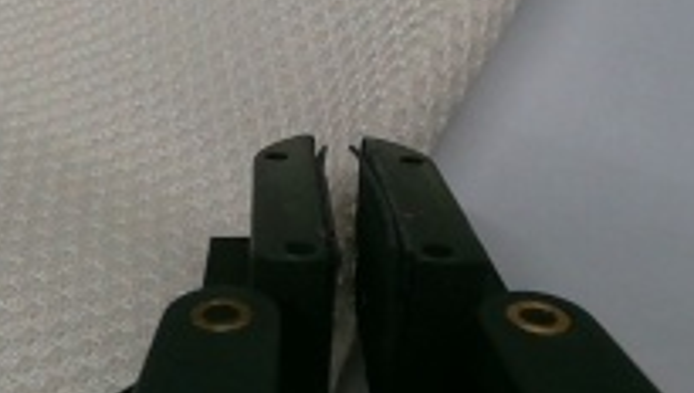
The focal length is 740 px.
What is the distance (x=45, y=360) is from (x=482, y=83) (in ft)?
0.271

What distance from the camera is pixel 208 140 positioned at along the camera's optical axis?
4.42 inches

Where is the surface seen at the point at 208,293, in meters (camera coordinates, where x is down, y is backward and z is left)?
(0.009, -0.071, 0.014)

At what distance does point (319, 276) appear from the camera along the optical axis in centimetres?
7.5

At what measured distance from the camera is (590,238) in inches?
4.79

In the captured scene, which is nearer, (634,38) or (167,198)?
(167,198)

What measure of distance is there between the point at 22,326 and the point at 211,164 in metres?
0.035

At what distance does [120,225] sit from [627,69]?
95mm

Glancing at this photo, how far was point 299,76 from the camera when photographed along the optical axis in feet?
0.394

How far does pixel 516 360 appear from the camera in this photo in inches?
2.53

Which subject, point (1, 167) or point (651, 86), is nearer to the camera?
point (1, 167)

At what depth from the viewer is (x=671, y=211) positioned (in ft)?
0.407

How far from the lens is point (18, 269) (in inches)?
3.74

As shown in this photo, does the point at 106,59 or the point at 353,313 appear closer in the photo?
the point at 353,313

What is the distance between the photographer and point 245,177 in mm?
107

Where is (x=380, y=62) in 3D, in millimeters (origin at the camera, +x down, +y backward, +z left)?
(-22, -119, -5)

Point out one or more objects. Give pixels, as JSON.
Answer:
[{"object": "mesh", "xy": [69, 110]}]
